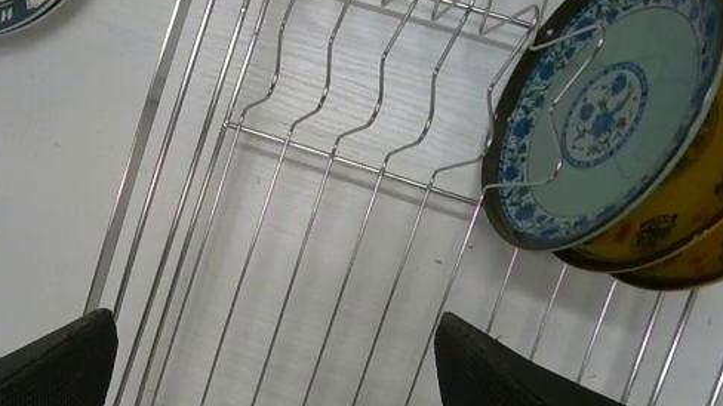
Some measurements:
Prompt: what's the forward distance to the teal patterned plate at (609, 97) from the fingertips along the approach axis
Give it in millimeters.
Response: approx. 160 mm

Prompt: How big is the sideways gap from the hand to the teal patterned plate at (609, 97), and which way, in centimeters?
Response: right: 15.8 cm

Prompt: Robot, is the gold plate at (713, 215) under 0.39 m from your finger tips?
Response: yes

